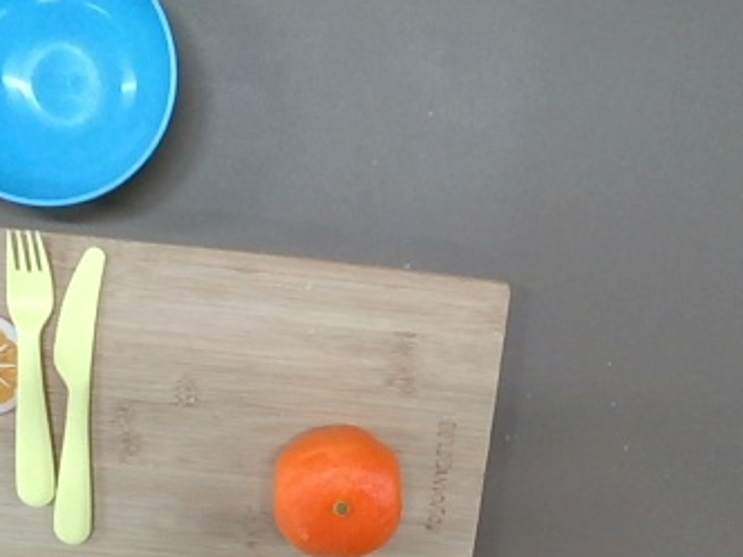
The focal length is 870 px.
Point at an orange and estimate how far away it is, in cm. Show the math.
Position in the image: (339, 479)
Opposite edges: (276, 492), (401, 492)
Size in the image = 401 - 276 = 125 px
True size ≈ 6.7 cm
Depth = focal length × true size / size in the image = 870 × 6.7 / 125 = 46.6 cm
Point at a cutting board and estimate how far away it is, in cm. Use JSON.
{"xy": [229, 352], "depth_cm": 49.8}
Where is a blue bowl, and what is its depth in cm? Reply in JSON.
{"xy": [36, 50], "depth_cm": 46.1}
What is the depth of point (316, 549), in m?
0.472
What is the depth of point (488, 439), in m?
0.515
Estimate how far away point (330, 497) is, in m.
0.457
